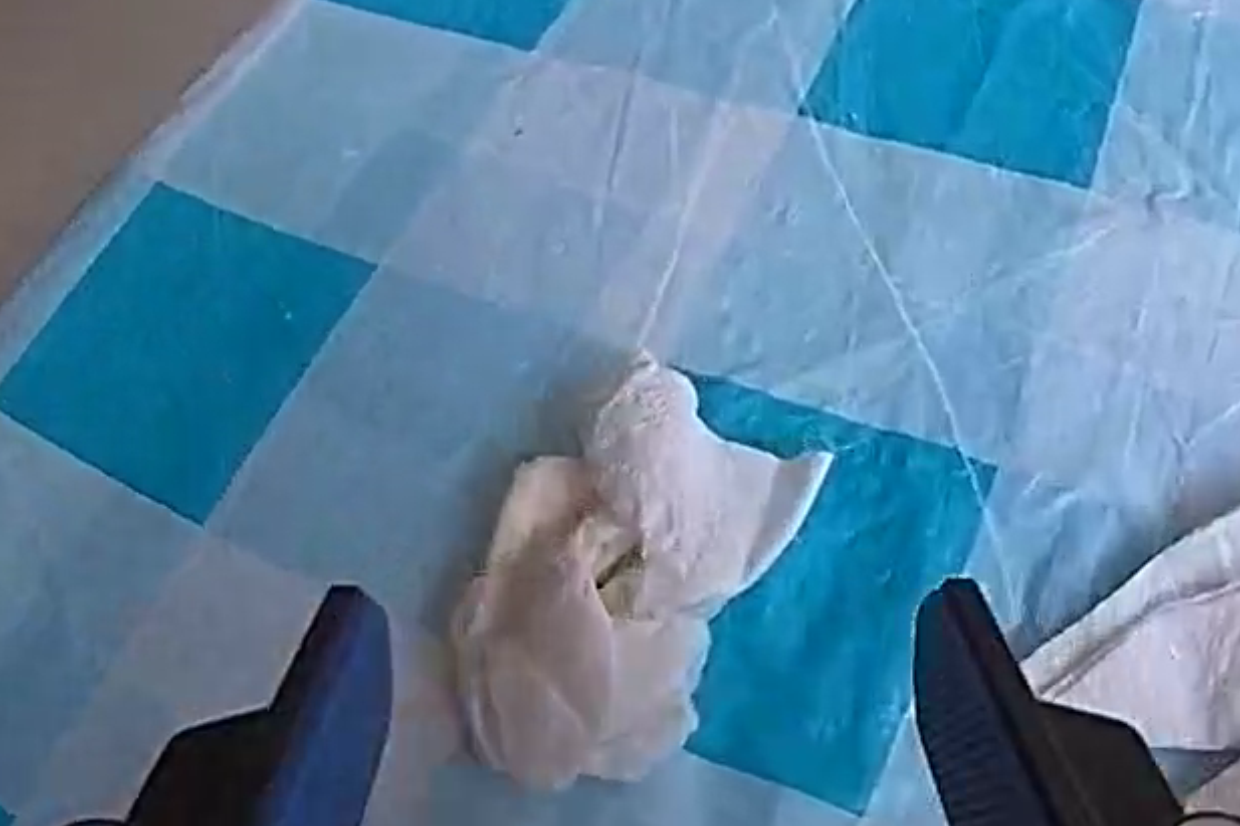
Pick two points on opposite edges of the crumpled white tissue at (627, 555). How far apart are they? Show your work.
True span ≈ 5.3 cm
Endpoints: (510, 774), (700, 420)
Span in the image = √((700 - 510)² + (774 - 420)²) = 402 px
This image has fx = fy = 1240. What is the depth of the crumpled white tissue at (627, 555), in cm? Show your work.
Distance = focal length · true span / span in the image = 1240 · 5.3 / 402 = 16.3 cm
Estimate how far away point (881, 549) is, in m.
0.169
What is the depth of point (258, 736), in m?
0.091
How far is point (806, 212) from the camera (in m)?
0.207
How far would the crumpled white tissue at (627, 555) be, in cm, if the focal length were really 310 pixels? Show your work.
Distance = focal length · true span / span in the image = 310 · 5.3 / 402 = 4.1 cm
